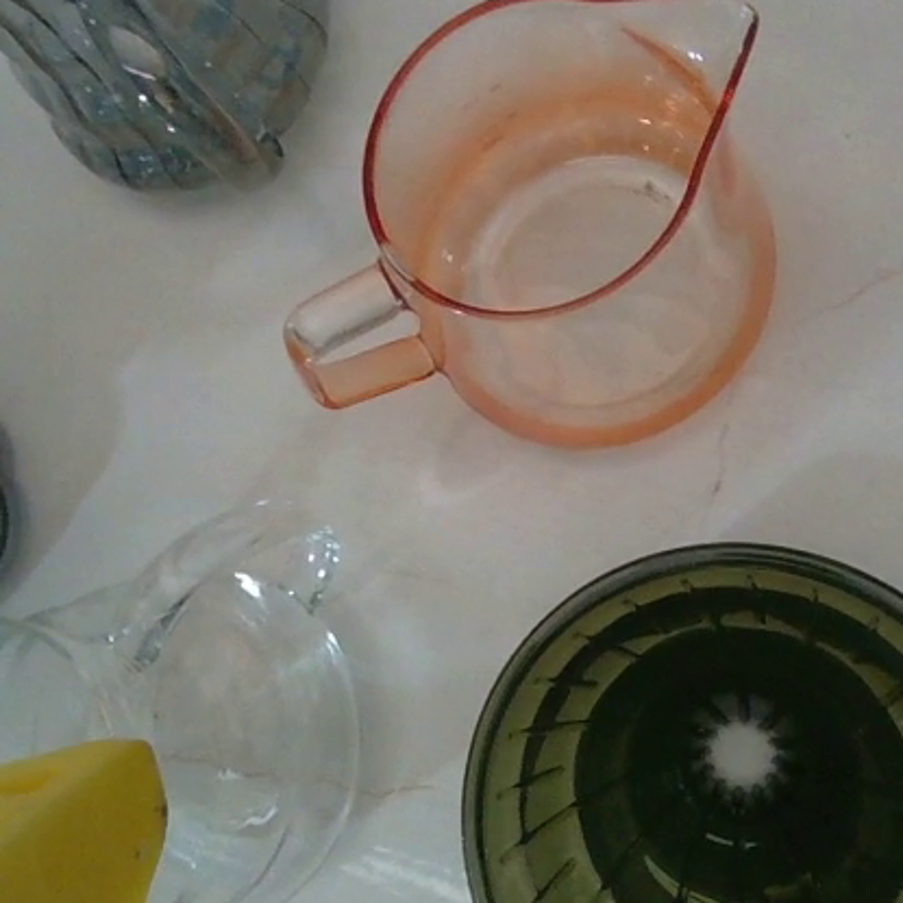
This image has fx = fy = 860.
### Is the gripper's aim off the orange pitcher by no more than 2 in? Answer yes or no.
yes

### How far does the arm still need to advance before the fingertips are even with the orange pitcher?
8 in

